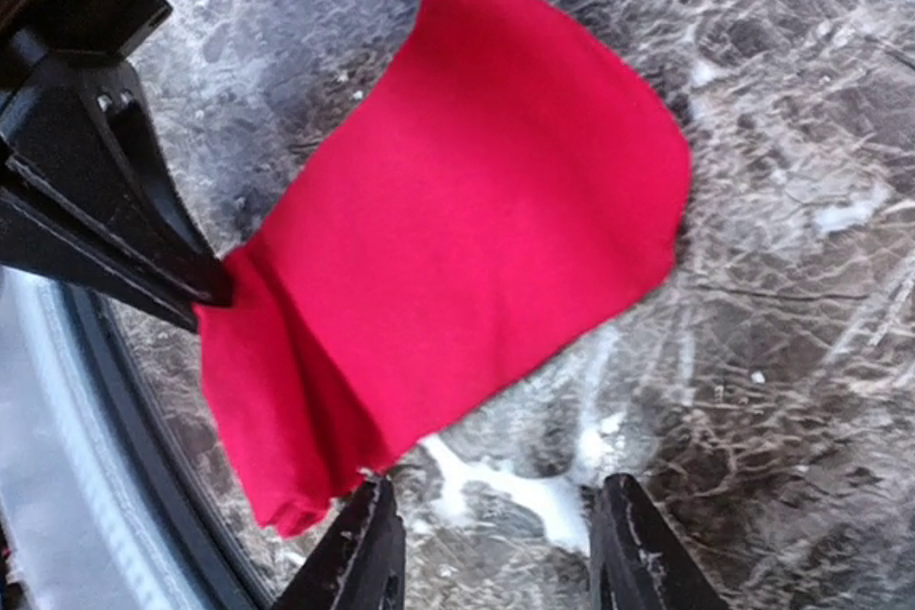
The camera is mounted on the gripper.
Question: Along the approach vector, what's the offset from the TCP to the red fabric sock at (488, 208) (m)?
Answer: 0.053 m

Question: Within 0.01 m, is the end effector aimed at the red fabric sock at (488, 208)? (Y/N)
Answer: N

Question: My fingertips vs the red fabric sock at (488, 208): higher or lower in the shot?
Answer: lower

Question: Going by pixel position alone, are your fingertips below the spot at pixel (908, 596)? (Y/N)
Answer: N

